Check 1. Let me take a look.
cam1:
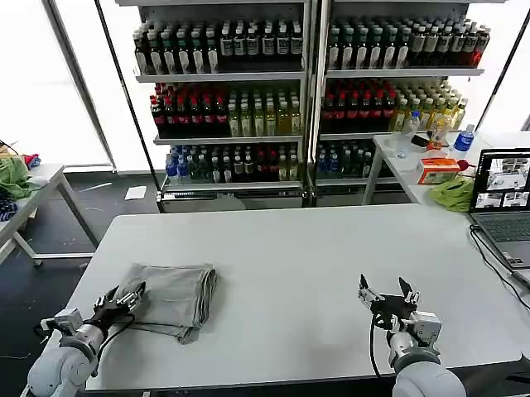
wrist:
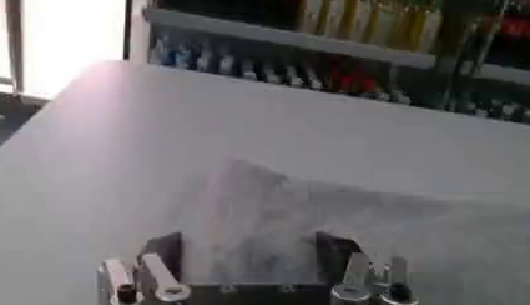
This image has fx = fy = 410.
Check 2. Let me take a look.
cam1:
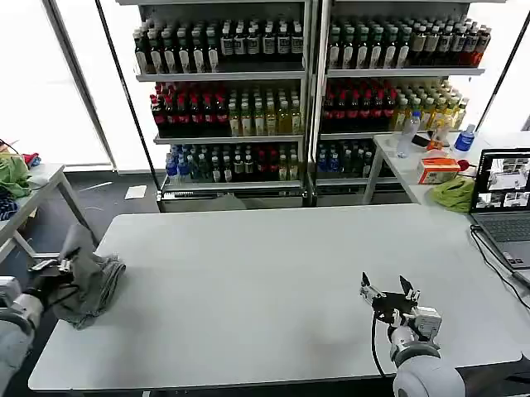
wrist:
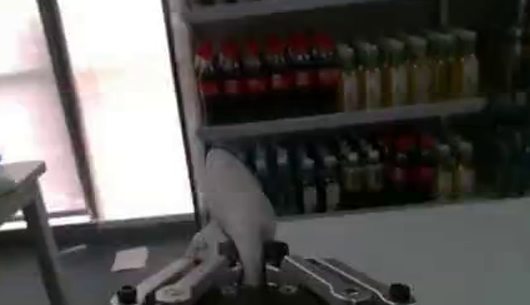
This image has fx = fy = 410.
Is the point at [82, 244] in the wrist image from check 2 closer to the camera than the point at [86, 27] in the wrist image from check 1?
no
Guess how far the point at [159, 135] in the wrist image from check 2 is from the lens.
194 centimeters
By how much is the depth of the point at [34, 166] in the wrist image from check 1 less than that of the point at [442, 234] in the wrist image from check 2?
26 centimeters
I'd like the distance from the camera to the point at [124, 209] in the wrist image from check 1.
25 centimeters
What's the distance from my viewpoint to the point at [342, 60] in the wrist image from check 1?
145 centimeters
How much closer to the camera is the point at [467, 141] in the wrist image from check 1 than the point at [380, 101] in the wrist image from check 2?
83 centimeters
